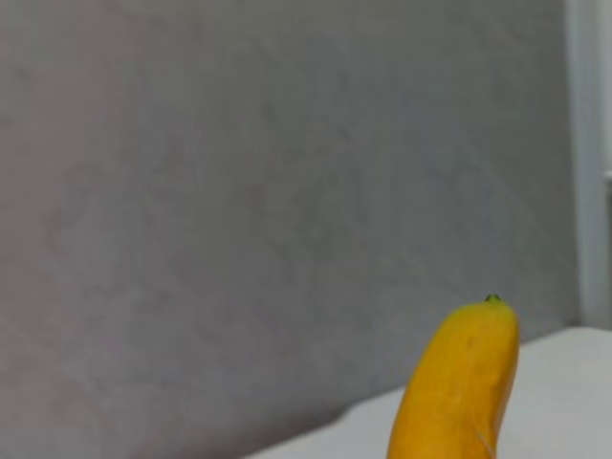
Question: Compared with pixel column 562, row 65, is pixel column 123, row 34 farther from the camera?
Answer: no

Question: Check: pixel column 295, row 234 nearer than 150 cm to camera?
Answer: yes

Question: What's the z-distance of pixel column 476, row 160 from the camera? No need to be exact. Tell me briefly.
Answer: Pixel column 476, row 160 sits 74 cm from the camera.

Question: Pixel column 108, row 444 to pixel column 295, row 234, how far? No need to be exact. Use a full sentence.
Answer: The distance of pixel column 108, row 444 from pixel column 295, row 234 is about 27 cm.

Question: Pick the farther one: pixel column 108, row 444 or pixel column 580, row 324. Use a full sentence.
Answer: Given pixel column 108, row 444 and pixel column 580, row 324, the farther one from the lens is pixel column 580, row 324.

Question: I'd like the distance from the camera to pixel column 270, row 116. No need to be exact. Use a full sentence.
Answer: The photo places pixel column 270, row 116 at a depth of 60 cm.

